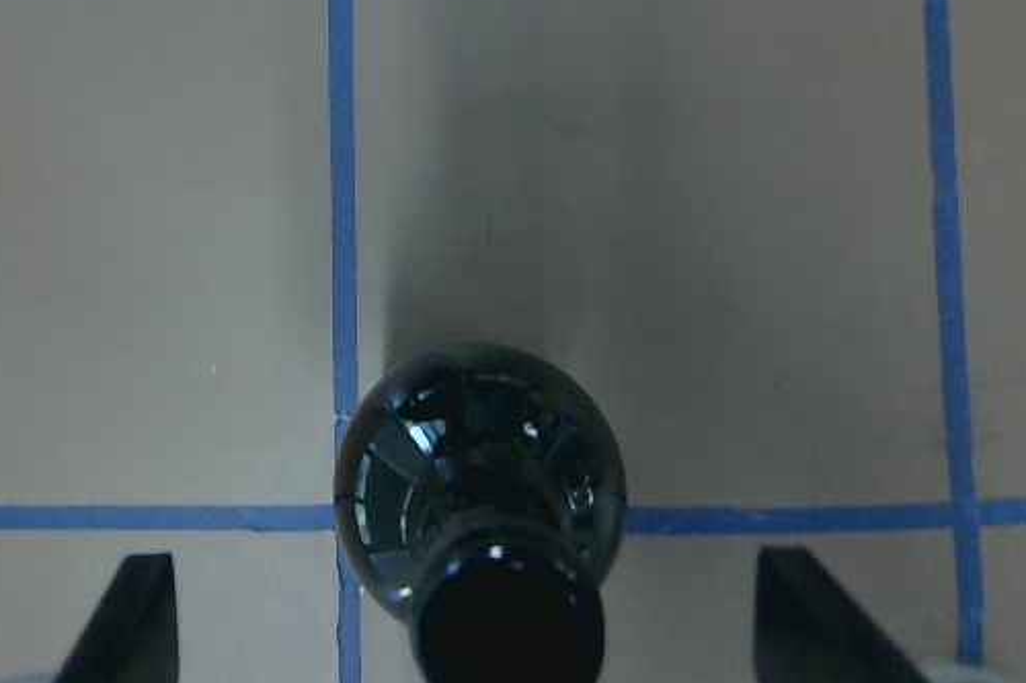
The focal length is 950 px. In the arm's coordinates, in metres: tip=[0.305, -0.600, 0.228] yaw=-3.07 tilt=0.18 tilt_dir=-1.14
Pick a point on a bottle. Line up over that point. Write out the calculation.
Bottle: pixel (477, 476)
Spot straight below the gripper: (458, 573)
Error right in the image ≈ 0.004 m
Error up in the image ≈ 0.012 m
Image right, in the arm's axes = (cos(yaw), sin(yaw)) = (cos(-3.07), sin(-3.07)) = (-0.997, -0.072)
Image up, in the arm's axes = (-sin(yaw), cos(yaw)) = (0.072, -0.997)
Move = error right × image right + error up × image up = 0.004 × (-0.997, -0.072) + 0.012 × (0.072, -0.997) = (-0.003, -0.012) m
New position = tip + move = (0.305, -0.600) + (-0.003, -0.012) = (0.302, -0.612) m
Distance to move = √((-0.003)² + (-0.012)²) = 0.012 m
Already lined up (within 0.02 m)? 0.012 < 0.02, so yes
